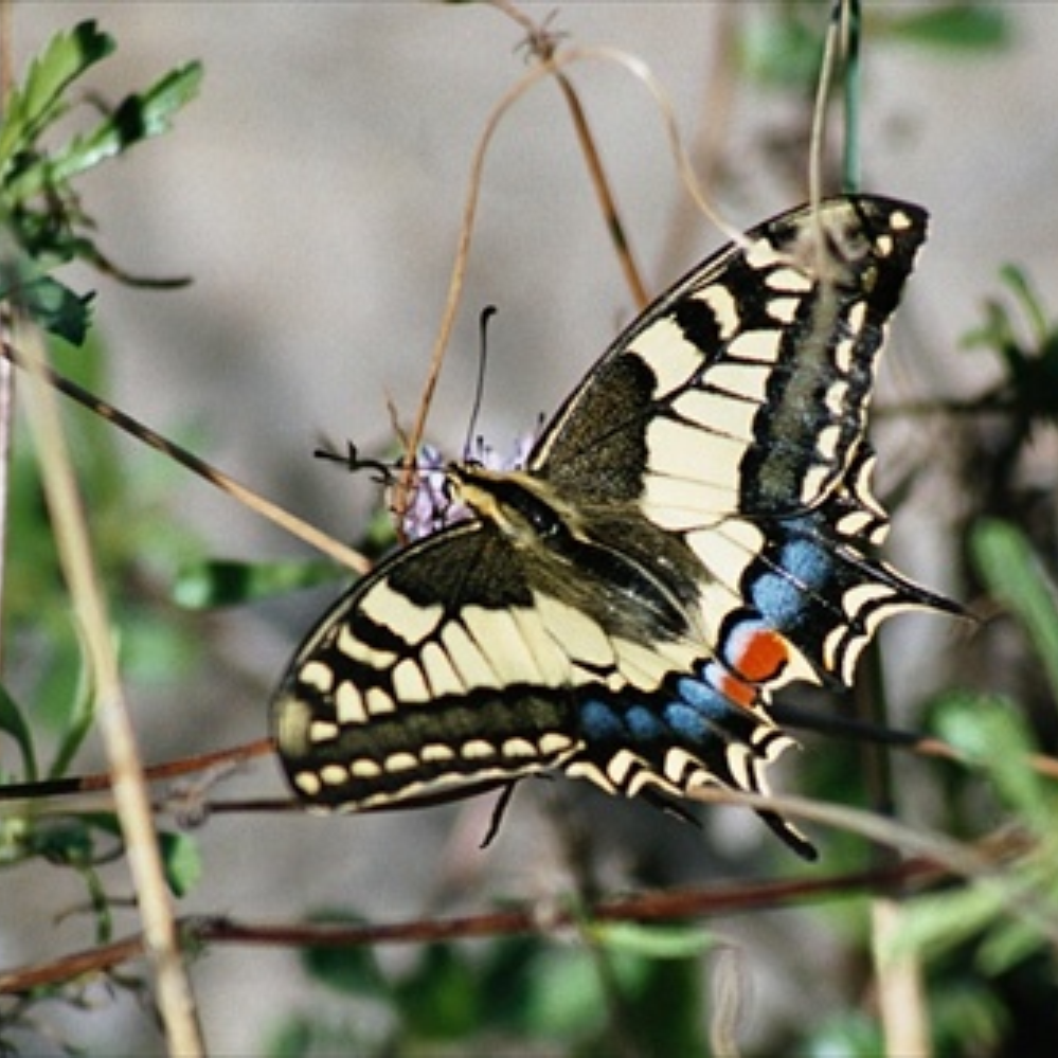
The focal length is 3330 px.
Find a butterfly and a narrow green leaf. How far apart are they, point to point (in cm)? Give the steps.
Butterfly: pixel (637, 551), depth ≈ 33.0 cm
Narrow green leaf: pixel (246, 583), depth ≈ 33.7 cm
Difference across the image ≈ 3.9 cm
Depth difference = 33.7 - 33.0 = 0.7 cm
Total distance = sqrt(difference across the image^2 + depth difference^2) = sqrt(3.9^2 + 0.7^2) = 4.0 cm
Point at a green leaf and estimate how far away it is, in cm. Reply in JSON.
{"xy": [112, 131], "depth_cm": 30.3}
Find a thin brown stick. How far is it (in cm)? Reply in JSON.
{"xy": [112, 700], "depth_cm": 26.4}
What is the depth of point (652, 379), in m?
0.326
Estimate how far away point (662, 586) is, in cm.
32.7
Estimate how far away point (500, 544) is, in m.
0.318
